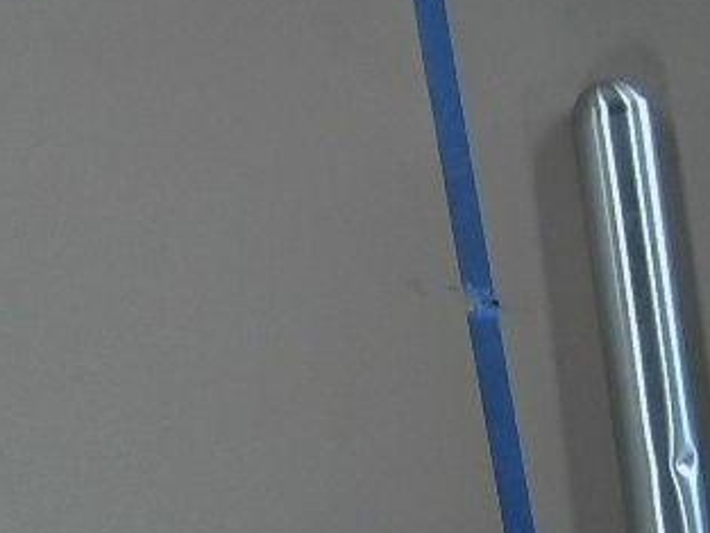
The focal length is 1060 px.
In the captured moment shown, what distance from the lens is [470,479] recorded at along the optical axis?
348 mm

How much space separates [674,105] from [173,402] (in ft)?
0.622

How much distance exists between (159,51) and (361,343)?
0.379 feet

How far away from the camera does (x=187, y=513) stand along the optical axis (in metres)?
0.345

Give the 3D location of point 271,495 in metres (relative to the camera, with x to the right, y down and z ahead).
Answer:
(-0.028, 0.075, 0.346)

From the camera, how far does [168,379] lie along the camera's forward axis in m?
0.344

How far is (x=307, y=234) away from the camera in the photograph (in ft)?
1.126

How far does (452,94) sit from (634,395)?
0.112 metres

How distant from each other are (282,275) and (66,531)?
0.110 meters

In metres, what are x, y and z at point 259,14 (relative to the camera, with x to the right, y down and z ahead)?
(-0.031, -0.081, 0.340)

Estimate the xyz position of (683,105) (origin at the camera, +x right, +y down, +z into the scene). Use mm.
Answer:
(106, -52, 346)

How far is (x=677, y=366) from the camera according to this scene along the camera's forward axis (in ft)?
1.100

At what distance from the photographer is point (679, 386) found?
335mm

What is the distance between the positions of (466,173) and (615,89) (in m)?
0.053

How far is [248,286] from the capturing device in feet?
1.126

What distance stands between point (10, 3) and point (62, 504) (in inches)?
6.47

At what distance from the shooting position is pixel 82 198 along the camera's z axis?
34.1 centimetres

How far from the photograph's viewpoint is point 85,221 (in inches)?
13.42
